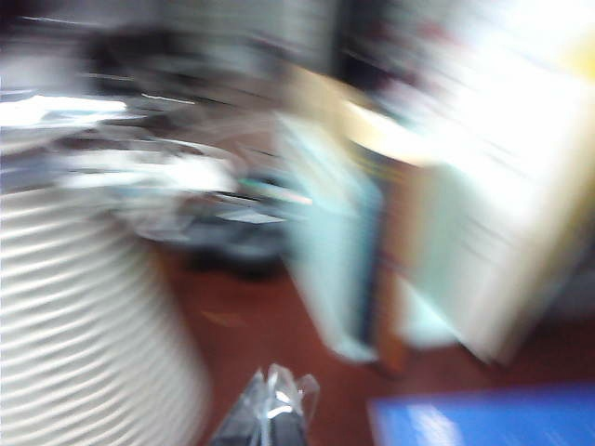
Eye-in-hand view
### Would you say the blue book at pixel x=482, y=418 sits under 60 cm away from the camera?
yes

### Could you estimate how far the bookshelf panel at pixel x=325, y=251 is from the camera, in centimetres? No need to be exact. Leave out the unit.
42

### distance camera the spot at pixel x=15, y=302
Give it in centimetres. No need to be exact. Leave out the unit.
22

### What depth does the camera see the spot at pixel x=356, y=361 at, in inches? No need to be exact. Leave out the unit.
16

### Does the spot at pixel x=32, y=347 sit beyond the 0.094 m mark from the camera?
yes

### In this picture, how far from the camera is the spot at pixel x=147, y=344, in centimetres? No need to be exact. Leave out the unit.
29

